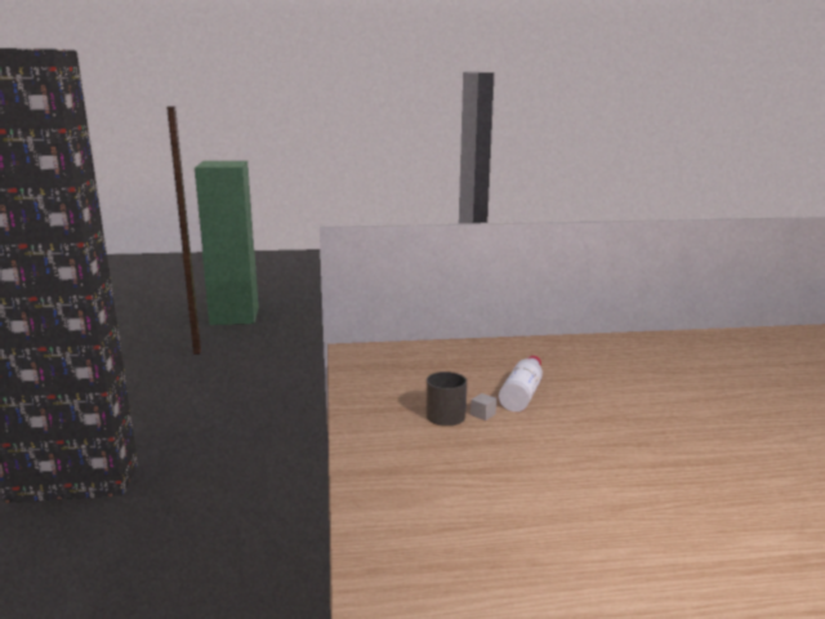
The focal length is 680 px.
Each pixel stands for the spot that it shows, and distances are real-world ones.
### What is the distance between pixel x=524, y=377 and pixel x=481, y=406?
10.6 cm

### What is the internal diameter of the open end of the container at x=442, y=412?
6.5 cm

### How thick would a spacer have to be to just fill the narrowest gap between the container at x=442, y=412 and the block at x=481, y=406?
0.9 cm

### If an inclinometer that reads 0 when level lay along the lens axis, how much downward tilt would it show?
19°

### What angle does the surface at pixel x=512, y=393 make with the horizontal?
90°

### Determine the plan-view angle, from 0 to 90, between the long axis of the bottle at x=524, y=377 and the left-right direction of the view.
68°

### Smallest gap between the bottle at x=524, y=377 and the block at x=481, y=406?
2.2 cm

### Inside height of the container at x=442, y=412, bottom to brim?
6.2 cm

